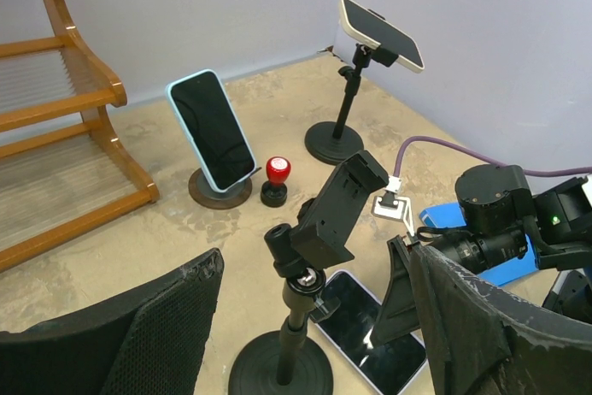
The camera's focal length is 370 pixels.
Prompt: Does the phone at (202, 109) span less than 150 millimetres in width?
Response: Yep.

Prompt: Which way, up or down in the image, would the stand at (215, 200) have to slide to end up at the phone at (202, 109)?
Response: Up.

Prompt: Keeping the camera still, which direction would the phone at (202, 109) have to move to be centred left-to-right in the image? Answer left or right.
Response: Right.

Prompt: In the camera's frame, what displacement brings the stand at (215, 200) to where the red knob at (278, 164) is? Give left/right, up/down and forward/back.
Response: Right 94 millimetres, up 51 millimetres, back 16 millimetres.

